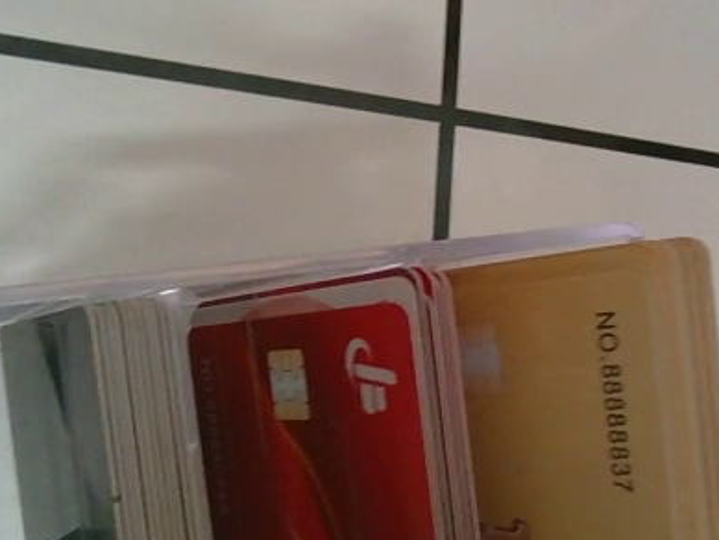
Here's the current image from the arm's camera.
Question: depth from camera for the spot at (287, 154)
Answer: 6.3 inches

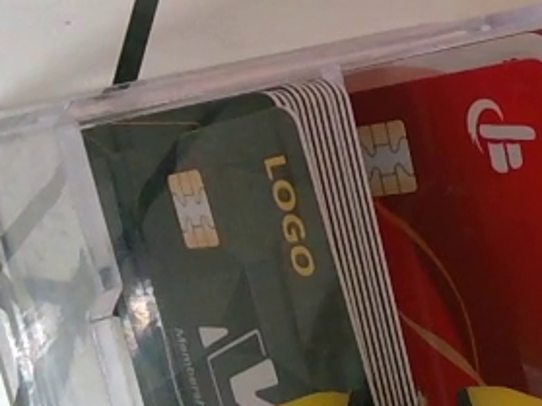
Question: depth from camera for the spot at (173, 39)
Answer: 5.7 inches

